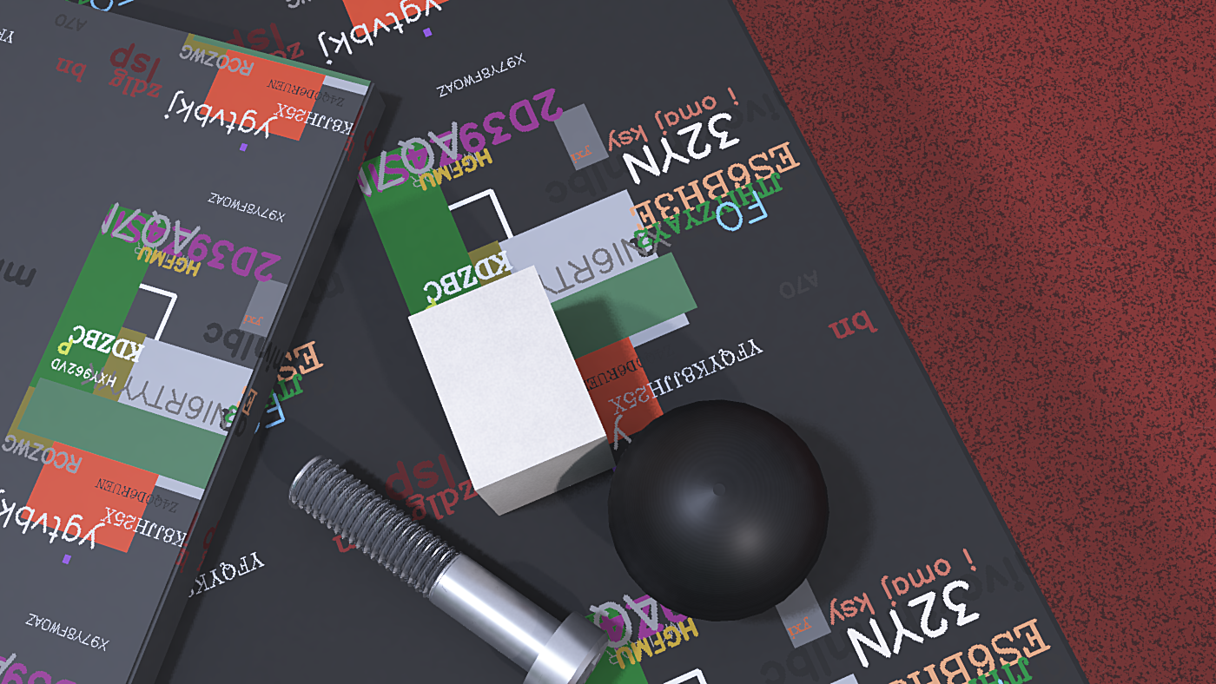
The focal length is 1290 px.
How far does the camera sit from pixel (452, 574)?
It's 34.1 cm away.

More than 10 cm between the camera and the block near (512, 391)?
Yes.

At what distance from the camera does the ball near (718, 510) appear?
Estimated at 30.4 cm.

